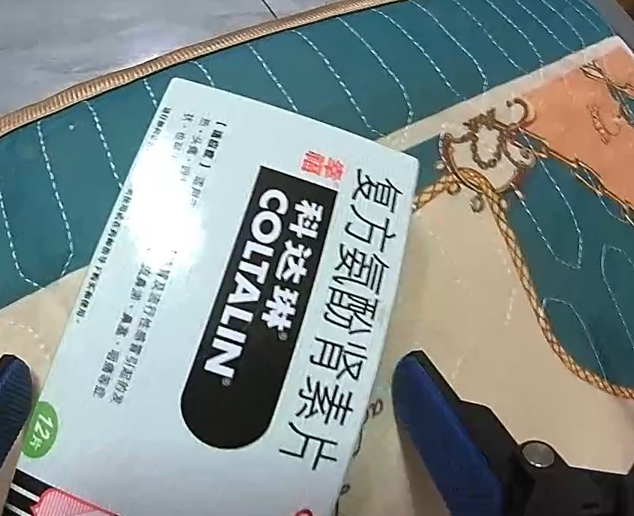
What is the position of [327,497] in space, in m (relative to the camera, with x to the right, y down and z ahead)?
(0.005, 0.052, 0.092)

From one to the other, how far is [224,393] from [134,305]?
27 mm

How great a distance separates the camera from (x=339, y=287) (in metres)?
0.105

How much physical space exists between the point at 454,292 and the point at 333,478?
0.064m

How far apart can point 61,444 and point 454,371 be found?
10.2cm

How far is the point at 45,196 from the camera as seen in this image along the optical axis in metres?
0.115

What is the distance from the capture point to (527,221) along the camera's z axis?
143 millimetres

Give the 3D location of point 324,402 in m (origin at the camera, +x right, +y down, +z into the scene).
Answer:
(0.002, 0.031, 0.098)

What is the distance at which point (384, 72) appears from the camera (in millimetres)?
148

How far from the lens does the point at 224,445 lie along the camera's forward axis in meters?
0.090

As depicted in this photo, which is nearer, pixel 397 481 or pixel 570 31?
pixel 397 481

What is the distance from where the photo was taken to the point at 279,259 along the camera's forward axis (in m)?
0.104

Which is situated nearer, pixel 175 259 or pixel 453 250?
pixel 175 259

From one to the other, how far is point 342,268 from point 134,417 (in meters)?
0.057

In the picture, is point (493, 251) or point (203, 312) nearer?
point (203, 312)

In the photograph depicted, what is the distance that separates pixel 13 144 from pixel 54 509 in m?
0.107

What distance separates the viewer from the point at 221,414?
0.092 metres

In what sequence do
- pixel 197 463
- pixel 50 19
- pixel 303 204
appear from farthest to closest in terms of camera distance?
pixel 50 19, pixel 303 204, pixel 197 463

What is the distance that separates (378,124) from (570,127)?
3.36 inches

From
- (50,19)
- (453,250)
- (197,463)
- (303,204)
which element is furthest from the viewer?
(50,19)

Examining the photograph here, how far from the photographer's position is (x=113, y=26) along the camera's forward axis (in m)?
0.420

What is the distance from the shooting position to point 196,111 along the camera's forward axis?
0.110 meters

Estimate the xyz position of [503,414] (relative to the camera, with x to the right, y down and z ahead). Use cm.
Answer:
(5.7, 4.5, 12.4)
